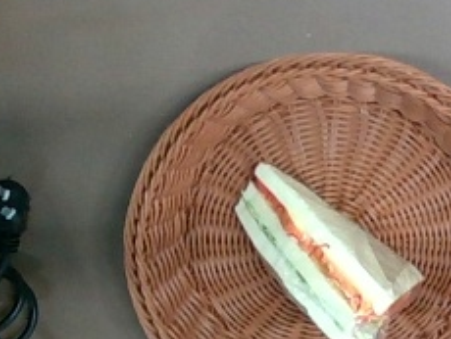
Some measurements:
Input: Answer false or true: the sandwich would be the longer one if set beside the reddish-brown basket located at (x=391, y=145).
Output: False
Input: From a fixed spot the same distance from both, which of the reddish-brown basket located at (x=391, y=145) or the sandwich would need more zoom to fill the frame?
Output: The sandwich
